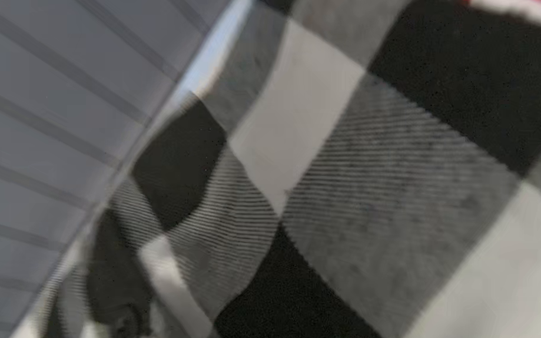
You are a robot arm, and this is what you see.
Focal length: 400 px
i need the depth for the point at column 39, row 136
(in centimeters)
36
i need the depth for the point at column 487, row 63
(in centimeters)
8
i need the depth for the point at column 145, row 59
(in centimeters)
40
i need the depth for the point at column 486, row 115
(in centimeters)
8
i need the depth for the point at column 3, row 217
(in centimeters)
37
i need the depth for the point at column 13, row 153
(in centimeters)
35
